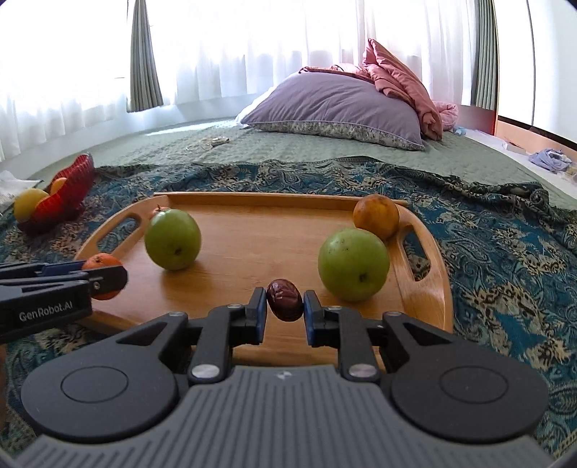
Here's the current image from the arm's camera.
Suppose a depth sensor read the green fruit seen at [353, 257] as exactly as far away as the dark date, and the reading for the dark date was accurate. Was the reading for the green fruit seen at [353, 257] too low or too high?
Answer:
too low
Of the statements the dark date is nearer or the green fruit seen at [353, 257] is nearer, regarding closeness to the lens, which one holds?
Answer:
the dark date is nearer
